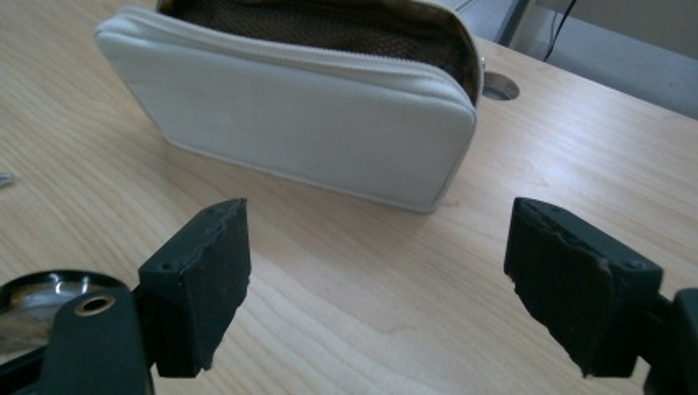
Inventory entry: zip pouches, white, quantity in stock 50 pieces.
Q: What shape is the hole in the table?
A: The hole in the table is round.
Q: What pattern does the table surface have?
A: Light wood grain
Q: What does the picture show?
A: An open white zippered pouch lies on a light wooden table, with two black gripper fingers in the foreground.
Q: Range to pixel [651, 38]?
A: ~1094 millimetres
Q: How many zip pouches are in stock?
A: There are 50 pieces in stock.
